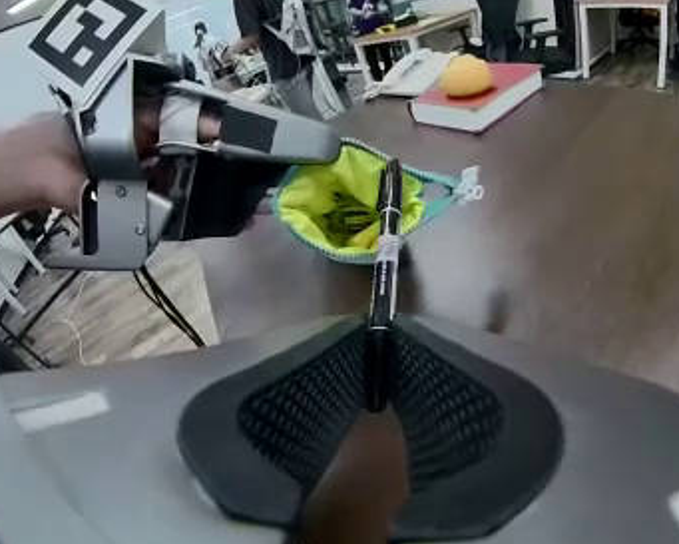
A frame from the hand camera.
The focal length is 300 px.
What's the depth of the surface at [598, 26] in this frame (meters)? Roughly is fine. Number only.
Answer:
1.55
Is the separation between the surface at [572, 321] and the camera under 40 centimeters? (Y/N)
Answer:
Y.
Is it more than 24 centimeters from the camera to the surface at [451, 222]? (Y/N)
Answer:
Y.
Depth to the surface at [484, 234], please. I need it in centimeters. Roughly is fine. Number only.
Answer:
29
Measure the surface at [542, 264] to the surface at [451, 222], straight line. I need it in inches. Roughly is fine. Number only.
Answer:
4
